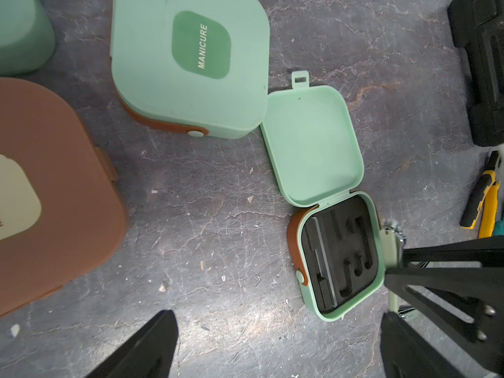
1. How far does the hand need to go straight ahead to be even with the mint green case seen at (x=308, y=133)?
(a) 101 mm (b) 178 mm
(b) 178 mm
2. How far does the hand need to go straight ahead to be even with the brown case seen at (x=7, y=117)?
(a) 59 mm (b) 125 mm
(a) 59 mm
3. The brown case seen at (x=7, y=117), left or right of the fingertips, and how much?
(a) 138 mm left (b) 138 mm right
(a) 138 mm left
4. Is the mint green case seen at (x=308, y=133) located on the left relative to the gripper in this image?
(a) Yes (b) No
(b) No
